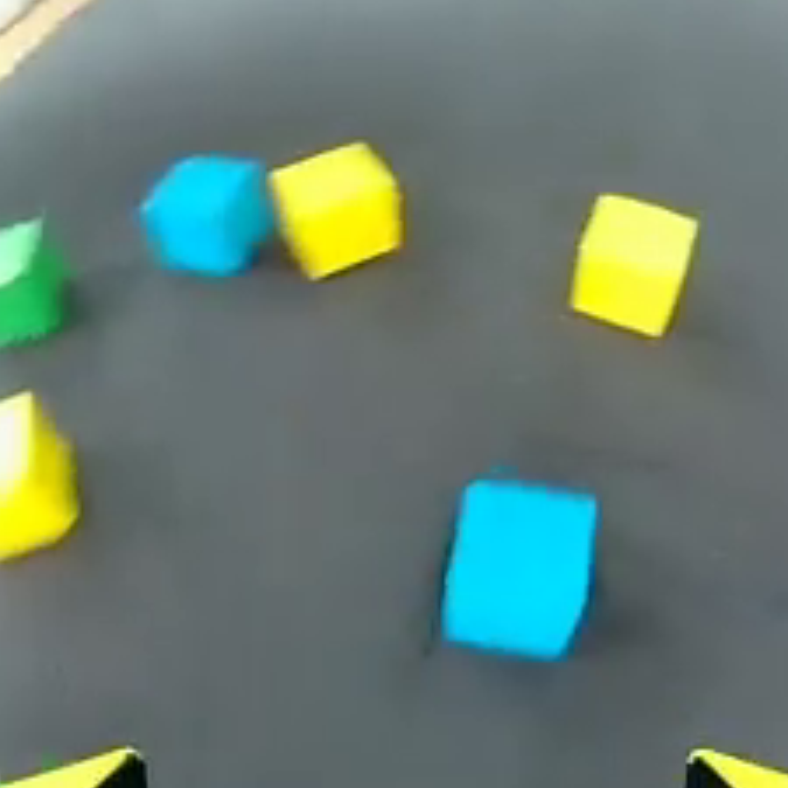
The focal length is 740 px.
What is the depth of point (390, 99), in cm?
30.3
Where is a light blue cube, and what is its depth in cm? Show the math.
Pixel: (520, 565)
Edge pixels: (450, 559), (589, 579)
Apparent span = sqrt((589 - 450)^2 + (579 - 559)^2) = 140 px
True span: about 3.1 cm
Distance from the camera = focal length * true span / apparent span = 740 * 3.1 / 140 = 16.4 cm
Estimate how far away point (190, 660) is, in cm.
18.3
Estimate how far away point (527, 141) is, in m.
0.28
